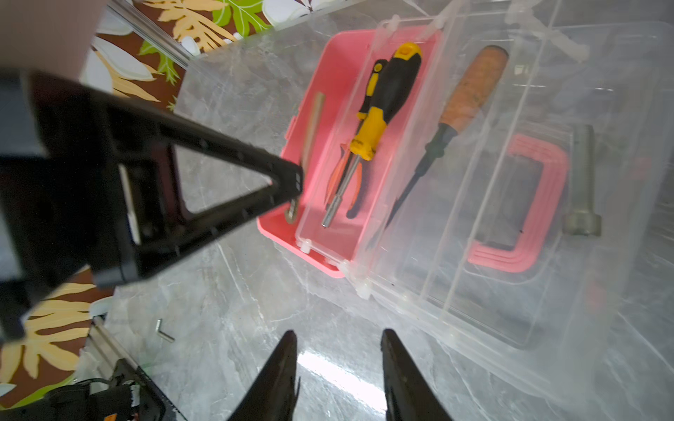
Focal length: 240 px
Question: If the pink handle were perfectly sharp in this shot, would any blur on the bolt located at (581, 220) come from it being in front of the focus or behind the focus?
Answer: in front of the focus

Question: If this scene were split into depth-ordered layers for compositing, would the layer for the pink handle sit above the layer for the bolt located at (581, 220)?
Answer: no

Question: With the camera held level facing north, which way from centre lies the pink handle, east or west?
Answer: east

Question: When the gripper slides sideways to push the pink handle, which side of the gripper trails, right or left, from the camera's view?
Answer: left

